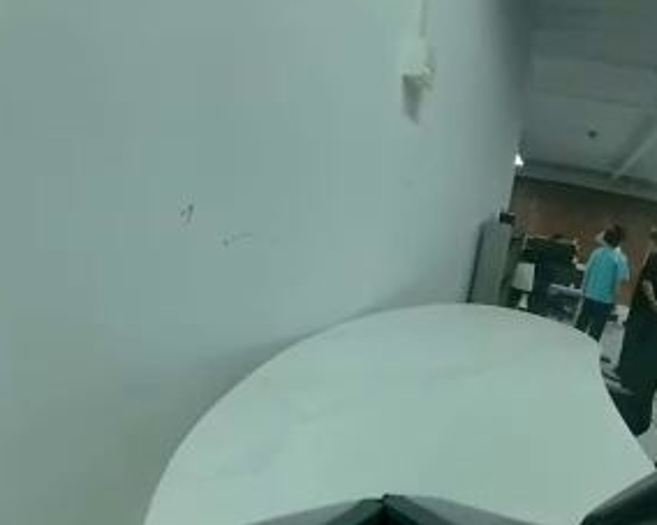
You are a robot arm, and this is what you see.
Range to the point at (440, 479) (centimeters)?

The point at (440, 479) sits about 28.2 cm away.

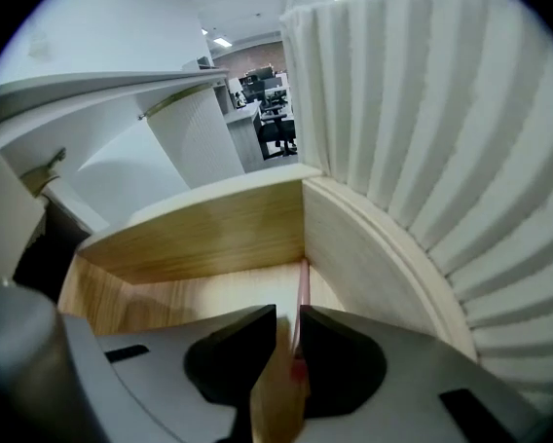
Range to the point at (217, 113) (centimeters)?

The point at (217, 113) sits about 48.7 cm away.

